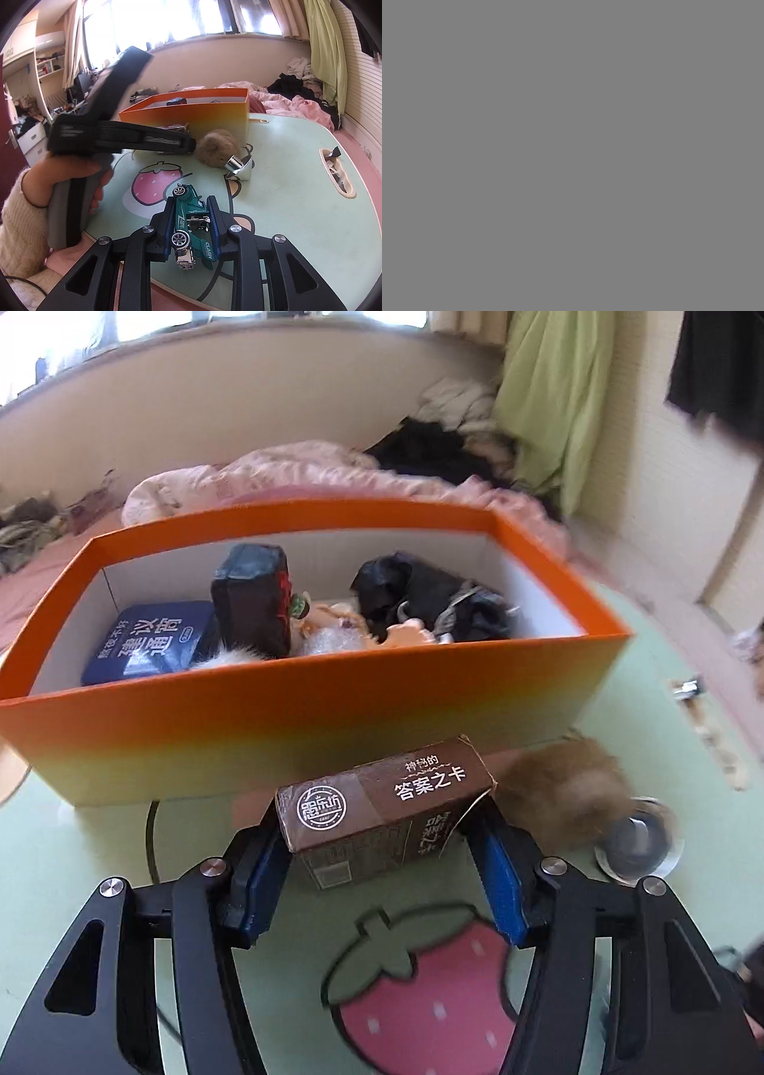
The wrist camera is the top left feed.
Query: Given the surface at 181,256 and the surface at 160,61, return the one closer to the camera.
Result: surface at 181,256
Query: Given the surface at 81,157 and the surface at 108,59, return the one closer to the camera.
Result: surface at 81,157
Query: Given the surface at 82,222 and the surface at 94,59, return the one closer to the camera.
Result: surface at 82,222
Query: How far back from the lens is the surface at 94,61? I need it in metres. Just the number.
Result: 1.38
